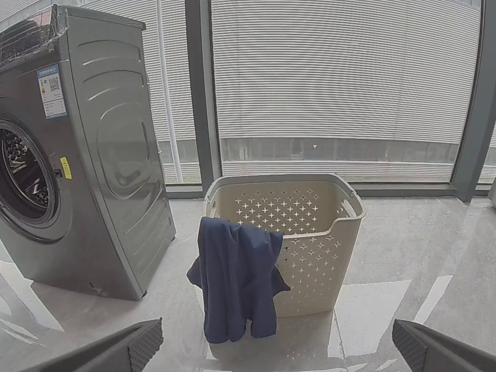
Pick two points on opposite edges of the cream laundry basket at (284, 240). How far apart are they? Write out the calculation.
Physical size ≈ 42.1 cm
Edge pixels: (282, 174), (288, 316)
Size in pixels = sqrt((288 - 282)^2 + (316 - 174)^2) = 142 px
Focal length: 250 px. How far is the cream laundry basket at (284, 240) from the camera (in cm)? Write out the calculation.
Depth = focal length * physical size / size in pixels = 250 * 42.1 / 142 = 74.1 cm
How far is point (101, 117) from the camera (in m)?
0.529
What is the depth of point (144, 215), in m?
0.766
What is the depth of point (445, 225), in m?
1.083
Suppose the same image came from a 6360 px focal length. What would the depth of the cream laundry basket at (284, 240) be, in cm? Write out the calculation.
Depth = focal length * physical size / size in pixels = 6360 * 42.1 / 142 = 1885.6 cm
